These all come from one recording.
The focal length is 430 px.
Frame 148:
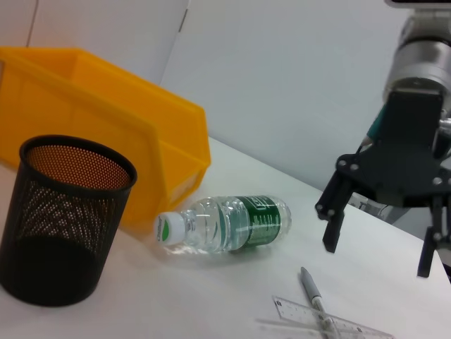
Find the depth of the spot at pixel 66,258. It's 309 mm away.
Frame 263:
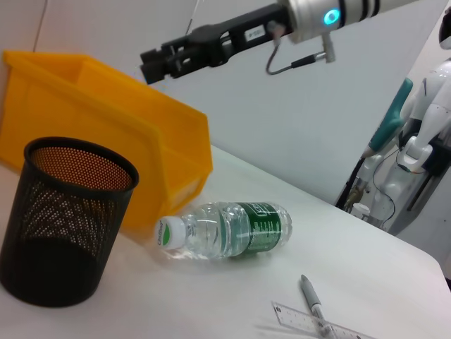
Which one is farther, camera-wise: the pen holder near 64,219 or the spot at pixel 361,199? I think the spot at pixel 361,199.
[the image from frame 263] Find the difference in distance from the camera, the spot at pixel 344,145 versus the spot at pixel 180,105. The gap is 257 mm.
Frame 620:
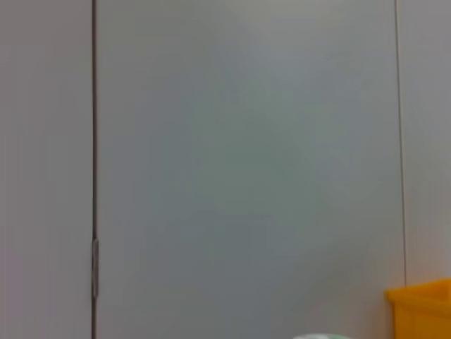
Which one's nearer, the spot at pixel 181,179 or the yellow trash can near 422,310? I'd say the spot at pixel 181,179.
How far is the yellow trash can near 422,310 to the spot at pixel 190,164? About 321 mm, straight-line.
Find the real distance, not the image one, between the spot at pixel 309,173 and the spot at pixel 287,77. Approximately 108 mm.
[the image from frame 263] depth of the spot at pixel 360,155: That's 781 mm.
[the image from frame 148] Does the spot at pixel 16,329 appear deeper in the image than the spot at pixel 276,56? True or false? False
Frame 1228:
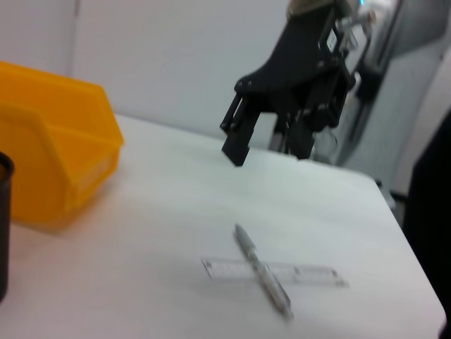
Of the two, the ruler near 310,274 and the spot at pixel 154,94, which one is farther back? The spot at pixel 154,94 is further away.
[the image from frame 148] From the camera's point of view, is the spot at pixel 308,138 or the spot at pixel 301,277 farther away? The farther one is the spot at pixel 308,138.
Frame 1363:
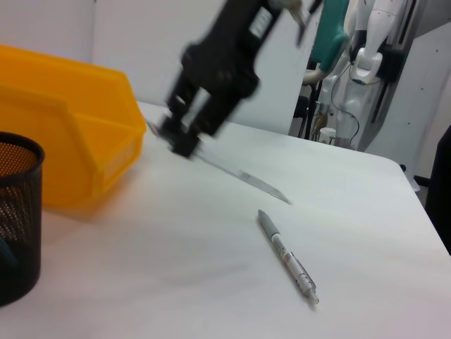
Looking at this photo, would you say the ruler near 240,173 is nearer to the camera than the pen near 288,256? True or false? False
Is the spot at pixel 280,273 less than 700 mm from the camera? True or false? True
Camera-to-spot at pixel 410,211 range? 584 mm.
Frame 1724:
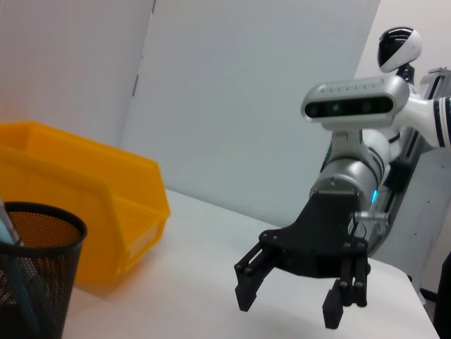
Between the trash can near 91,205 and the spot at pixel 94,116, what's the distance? The distance is about 369 mm.
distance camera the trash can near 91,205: 427 mm or so.
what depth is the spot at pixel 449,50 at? Around 2349 mm.
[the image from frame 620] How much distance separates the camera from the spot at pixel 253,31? 436 mm.
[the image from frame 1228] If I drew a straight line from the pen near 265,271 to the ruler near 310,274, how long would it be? About 60 mm.
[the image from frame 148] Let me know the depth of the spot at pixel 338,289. It's 500 mm away.
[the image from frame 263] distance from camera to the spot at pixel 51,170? Roughly 344 mm from the viewpoint.
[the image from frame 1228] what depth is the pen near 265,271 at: Around 406 mm.
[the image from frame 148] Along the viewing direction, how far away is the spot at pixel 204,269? The camera is 434 mm from the spot at pixel 204,269.
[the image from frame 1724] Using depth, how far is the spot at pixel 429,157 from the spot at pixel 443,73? It comes to 378 mm.
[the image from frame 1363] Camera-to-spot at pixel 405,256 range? 474 mm from the camera.
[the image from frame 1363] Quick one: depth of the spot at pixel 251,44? That's 318 mm.
